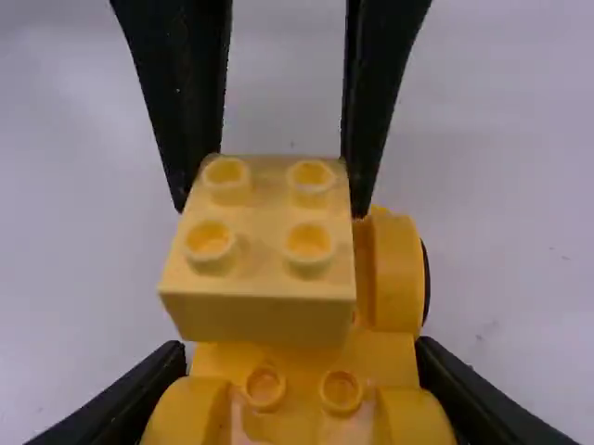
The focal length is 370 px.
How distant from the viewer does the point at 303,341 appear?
0.231ft

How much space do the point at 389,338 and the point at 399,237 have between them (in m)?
0.024

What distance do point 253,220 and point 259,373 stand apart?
3.3 cm

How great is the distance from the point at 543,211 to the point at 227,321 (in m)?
0.127

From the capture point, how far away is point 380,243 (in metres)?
0.087

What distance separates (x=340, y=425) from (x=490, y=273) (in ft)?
0.253

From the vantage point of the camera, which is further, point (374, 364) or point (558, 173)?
point (558, 173)

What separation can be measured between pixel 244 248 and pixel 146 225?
3.41 inches

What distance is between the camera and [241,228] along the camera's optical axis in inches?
2.67

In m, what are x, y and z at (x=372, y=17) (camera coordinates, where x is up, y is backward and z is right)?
(0.037, -0.064, 0.013)

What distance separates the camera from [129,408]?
0.065m

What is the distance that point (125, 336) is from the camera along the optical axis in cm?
11.1

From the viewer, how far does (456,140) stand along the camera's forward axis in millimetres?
161

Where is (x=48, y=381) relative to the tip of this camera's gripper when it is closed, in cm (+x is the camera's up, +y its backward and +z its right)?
(-1.0, -0.9, -7.2)

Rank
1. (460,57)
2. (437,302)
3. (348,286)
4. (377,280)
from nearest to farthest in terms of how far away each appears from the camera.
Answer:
(348,286) → (377,280) → (437,302) → (460,57)

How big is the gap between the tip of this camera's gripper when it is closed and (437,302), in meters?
0.049

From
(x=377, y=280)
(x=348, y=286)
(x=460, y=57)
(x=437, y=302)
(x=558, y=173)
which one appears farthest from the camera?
(x=460, y=57)

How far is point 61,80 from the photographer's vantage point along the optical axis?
204 mm

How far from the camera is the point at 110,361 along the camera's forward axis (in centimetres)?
10.6

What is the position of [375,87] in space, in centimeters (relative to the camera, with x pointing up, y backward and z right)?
(2.7, -6.9, 1.5)

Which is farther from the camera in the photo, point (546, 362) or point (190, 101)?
point (546, 362)

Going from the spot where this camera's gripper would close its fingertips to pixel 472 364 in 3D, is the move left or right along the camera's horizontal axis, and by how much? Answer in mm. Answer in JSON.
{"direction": "right", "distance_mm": 49}

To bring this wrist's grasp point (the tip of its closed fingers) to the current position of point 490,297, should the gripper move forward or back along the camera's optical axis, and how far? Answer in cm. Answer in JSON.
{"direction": "forward", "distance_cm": 2.0}

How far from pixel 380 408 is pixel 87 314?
0.313ft

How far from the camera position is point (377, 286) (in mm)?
83

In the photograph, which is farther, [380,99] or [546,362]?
[546,362]

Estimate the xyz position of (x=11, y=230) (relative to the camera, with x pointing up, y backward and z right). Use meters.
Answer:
(-0.001, -0.138, -0.110)
